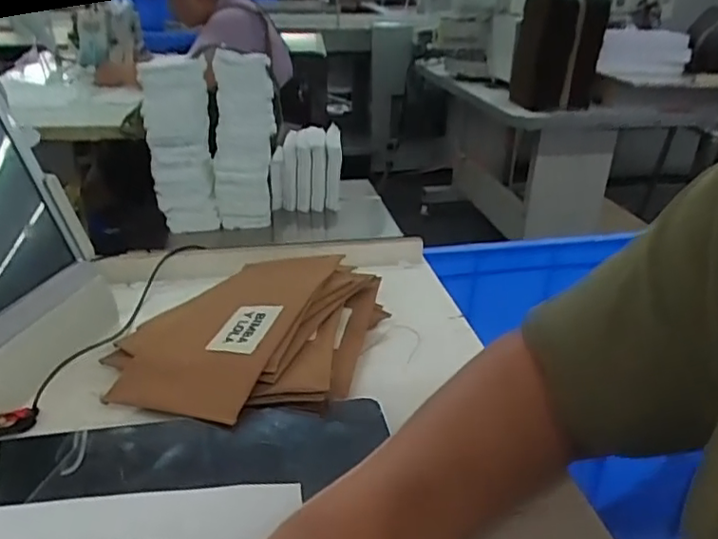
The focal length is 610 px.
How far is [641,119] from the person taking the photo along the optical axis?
1.985 metres

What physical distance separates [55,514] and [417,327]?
0.322 m

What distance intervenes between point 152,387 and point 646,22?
248.6 cm

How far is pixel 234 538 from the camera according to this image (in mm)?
355

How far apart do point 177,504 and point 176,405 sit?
8.3cm

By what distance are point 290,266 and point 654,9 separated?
7.925 feet

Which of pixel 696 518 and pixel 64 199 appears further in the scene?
pixel 64 199

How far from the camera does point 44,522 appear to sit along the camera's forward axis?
0.334 meters

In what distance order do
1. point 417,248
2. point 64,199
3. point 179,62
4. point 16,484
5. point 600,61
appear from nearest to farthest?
point 16,484 → point 64,199 → point 417,248 → point 179,62 → point 600,61

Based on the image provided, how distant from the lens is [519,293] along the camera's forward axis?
2.773 feet

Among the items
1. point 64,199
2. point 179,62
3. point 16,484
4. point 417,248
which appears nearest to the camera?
point 16,484

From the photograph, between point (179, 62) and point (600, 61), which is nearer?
point (179, 62)

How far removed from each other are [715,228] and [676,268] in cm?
2.5

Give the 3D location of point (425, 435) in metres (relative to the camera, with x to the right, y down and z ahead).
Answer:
(0.035, 0.088, 0.325)

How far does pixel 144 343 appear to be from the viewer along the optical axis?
49.0cm

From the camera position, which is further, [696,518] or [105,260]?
[105,260]

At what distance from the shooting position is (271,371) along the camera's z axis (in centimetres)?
43.8

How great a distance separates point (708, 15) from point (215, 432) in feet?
7.129

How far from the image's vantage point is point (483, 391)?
337 mm

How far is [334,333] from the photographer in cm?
50.3

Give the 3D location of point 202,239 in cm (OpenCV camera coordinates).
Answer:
(-41.3, -7.9, 161.1)

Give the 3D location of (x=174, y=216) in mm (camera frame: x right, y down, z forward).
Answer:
(-475, -135, 1567)

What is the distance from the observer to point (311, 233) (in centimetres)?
167.7
